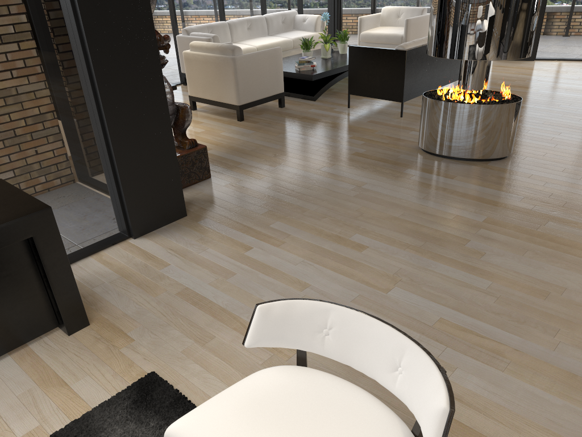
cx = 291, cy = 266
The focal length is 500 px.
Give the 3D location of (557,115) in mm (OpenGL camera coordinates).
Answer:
(3083, 1745, -5810)

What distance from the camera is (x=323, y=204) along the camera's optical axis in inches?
160

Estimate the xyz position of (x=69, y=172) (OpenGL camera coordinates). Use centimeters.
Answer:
(-145, 62, -328)

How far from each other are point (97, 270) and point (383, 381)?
234 centimetres

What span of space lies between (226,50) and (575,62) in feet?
19.4

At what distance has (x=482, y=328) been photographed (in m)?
2.68

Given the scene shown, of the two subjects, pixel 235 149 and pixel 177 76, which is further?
pixel 177 76

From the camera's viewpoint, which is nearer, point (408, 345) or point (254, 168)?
point (408, 345)

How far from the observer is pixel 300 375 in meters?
1.83

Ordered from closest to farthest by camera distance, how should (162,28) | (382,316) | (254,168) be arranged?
(382,316), (254,168), (162,28)

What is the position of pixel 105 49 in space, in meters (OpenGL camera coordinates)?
(-1.14, 1.34, -3.09)

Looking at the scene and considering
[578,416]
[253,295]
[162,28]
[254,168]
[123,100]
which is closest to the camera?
[578,416]

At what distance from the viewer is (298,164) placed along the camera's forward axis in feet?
16.0

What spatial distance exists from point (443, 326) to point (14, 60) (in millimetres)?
2813

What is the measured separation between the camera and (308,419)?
164cm

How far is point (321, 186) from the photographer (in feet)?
14.4

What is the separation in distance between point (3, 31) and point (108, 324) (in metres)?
1.70

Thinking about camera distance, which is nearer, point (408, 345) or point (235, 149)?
point (408, 345)

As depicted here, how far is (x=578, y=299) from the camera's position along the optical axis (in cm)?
285

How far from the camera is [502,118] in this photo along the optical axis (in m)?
4.47

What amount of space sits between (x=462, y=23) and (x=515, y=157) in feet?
4.39

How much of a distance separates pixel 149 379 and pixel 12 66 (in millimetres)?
1938

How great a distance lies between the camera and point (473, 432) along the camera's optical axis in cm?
211
